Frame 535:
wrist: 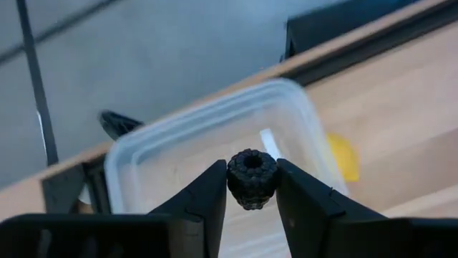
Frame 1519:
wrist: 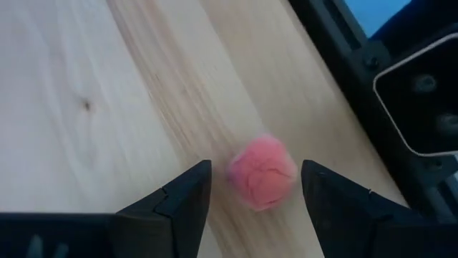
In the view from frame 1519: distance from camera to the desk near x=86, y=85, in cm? 11.7 cm
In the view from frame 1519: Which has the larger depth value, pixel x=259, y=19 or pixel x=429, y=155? pixel x=259, y=19
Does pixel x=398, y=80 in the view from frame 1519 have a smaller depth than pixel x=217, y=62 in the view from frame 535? yes
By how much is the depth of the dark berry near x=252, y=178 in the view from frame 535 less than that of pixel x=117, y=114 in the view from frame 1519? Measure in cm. 2.4 cm
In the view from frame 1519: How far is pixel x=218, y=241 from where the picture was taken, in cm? 10.9 cm
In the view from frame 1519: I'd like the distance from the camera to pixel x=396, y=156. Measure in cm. 11.9 cm
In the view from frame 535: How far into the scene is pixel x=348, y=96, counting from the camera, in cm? 25.0 cm
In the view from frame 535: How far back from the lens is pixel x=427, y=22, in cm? 24.0 cm
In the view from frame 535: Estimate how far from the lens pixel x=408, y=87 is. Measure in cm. 24.0 cm
